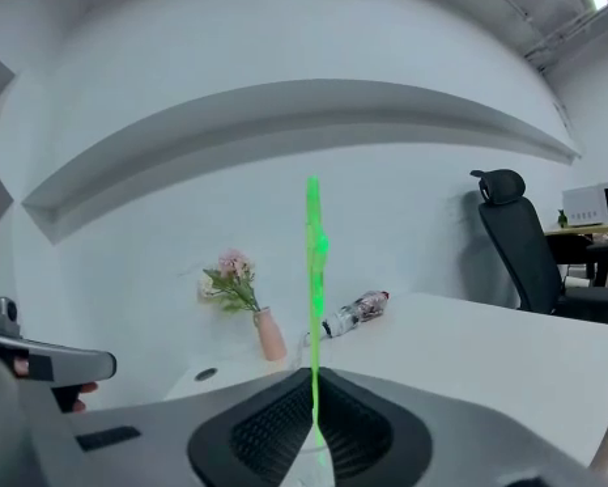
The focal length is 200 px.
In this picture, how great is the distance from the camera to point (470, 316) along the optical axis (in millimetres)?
335

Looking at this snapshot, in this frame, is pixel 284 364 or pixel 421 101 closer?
pixel 284 364

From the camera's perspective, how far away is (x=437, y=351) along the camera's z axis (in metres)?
0.274

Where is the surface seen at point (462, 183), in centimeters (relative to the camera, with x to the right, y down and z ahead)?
(73.1, -30.3, 76.6)

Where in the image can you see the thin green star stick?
(315, 270)

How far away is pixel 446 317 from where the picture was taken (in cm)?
37.3

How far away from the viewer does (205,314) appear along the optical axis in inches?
21.36

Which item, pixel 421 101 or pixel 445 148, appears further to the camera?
pixel 445 148

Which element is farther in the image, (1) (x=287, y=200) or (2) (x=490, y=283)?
(2) (x=490, y=283)

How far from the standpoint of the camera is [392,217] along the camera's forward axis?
0.677 m

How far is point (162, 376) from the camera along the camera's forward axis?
489mm

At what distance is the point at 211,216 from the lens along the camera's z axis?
589mm

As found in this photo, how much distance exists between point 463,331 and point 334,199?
522 mm

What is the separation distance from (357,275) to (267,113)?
63.2 cm

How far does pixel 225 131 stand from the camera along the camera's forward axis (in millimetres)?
636

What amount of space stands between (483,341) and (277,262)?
1.775ft

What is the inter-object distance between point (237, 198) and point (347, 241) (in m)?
0.376

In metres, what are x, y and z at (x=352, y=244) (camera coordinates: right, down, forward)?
(0.159, 0.000, 0.639)
